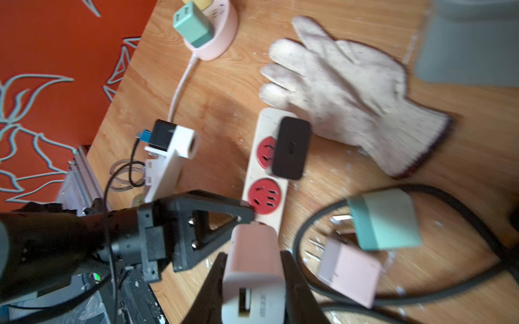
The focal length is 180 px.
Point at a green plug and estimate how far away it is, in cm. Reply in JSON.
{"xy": [192, 24], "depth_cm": 26.5}
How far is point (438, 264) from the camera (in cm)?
15.4
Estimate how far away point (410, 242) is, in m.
0.146
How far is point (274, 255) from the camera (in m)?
0.083
